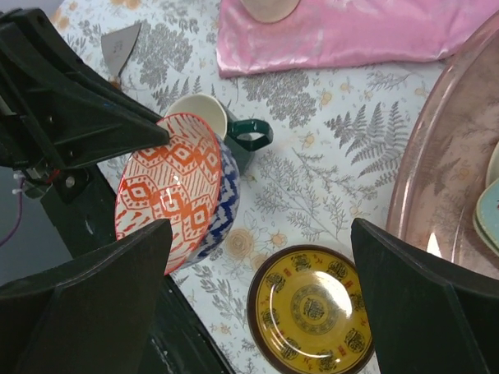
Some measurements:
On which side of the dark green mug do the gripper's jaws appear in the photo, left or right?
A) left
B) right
B
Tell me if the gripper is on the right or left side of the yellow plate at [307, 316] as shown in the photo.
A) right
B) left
B
